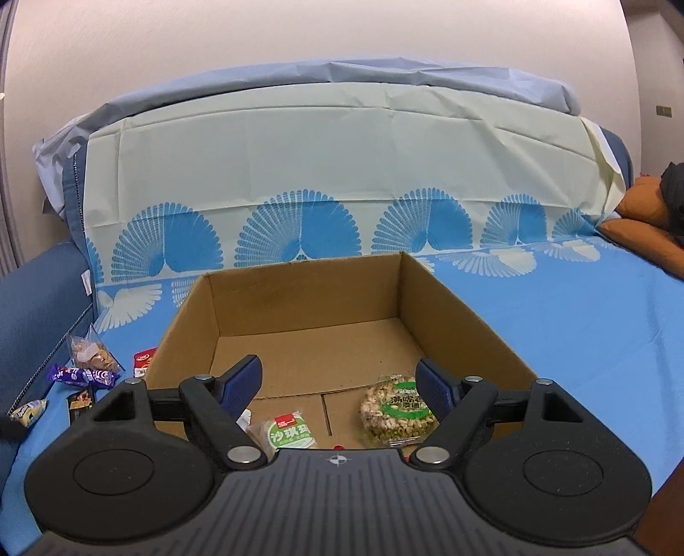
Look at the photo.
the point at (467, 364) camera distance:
0.275 meters.
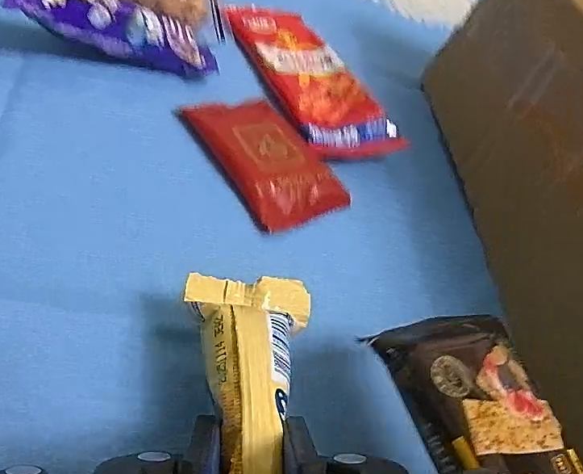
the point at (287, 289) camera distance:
0.177 meters.
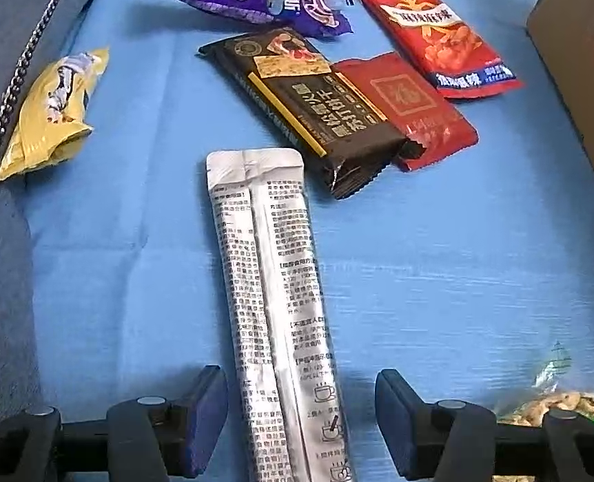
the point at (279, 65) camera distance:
0.237 meters.
